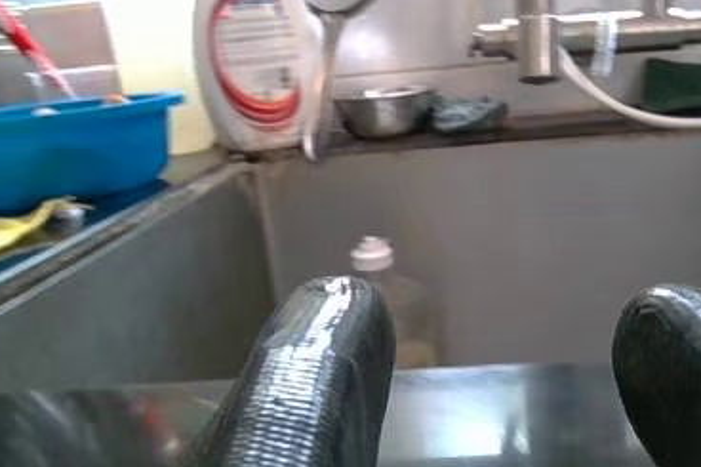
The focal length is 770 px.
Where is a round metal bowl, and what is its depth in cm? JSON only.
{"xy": [395, 109], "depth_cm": 58.0}
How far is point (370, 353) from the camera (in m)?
0.088
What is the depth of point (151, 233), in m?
0.430
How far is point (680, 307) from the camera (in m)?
0.088
